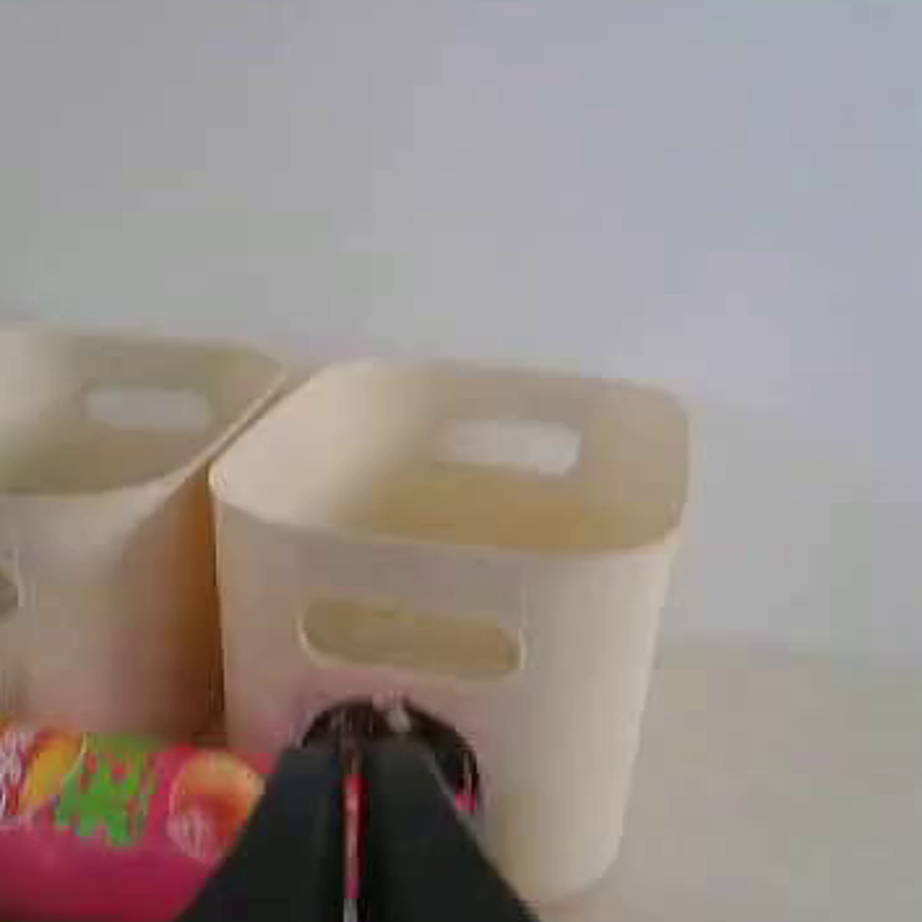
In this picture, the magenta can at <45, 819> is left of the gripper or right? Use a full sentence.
The side of the gripper that the magenta can at <45, 819> is on is the left.
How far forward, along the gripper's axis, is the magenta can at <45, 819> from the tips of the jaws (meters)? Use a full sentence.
In the gripper's forward direction, the gap from the tips to the magenta can at <45, 819> measures 0.264 m.
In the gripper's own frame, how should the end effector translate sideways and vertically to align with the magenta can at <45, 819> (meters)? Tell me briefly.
Go 0.104 m to the left and 0.180 m down.
